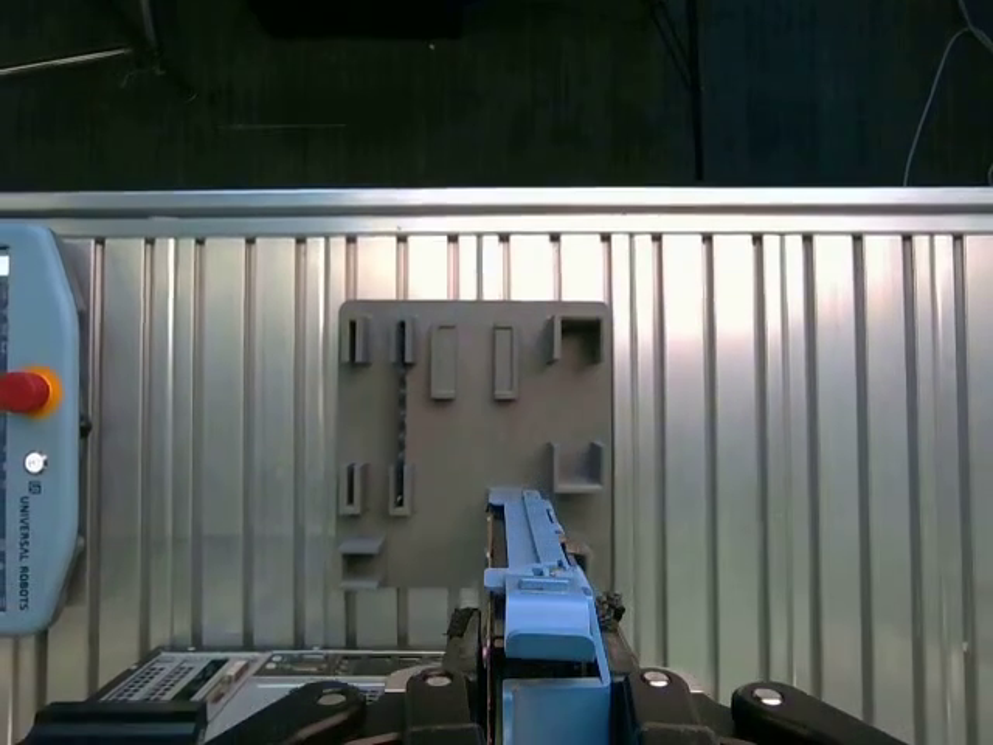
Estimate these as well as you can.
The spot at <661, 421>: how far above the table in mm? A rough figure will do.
Approximately 0 millimetres.
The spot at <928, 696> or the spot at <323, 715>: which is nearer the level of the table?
The spot at <928, 696>.
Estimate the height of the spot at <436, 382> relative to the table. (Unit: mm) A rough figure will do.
Approximately 18 millimetres.
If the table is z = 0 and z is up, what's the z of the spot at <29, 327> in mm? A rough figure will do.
Approximately 43 millimetres.
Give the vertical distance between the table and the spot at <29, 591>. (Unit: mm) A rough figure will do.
Approximately 40 millimetres.
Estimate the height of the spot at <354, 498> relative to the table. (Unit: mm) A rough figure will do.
Approximately 28 millimetres.
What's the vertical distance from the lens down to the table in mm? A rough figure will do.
Approximately 473 millimetres.
